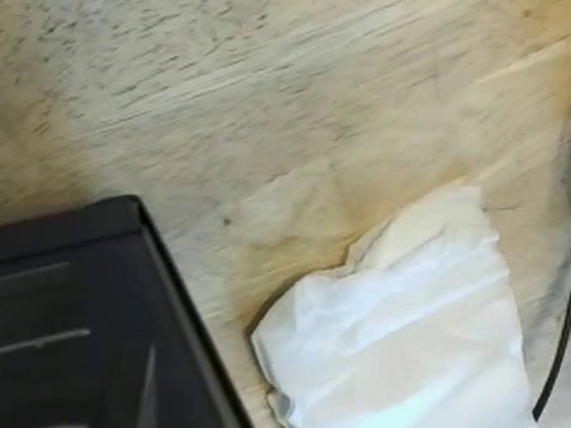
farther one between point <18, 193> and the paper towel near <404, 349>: the paper towel near <404, 349>
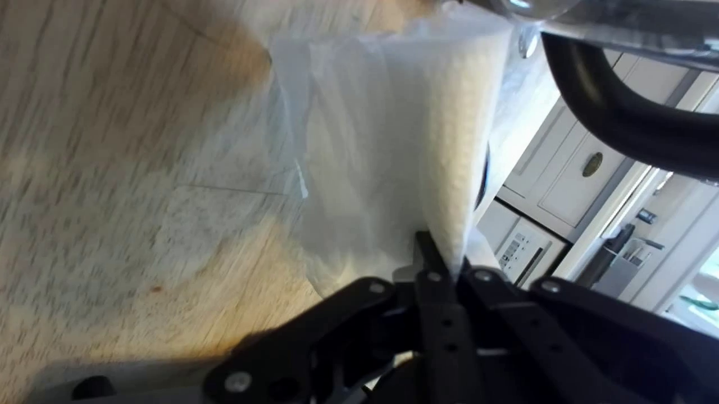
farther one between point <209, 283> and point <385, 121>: point <209, 283>
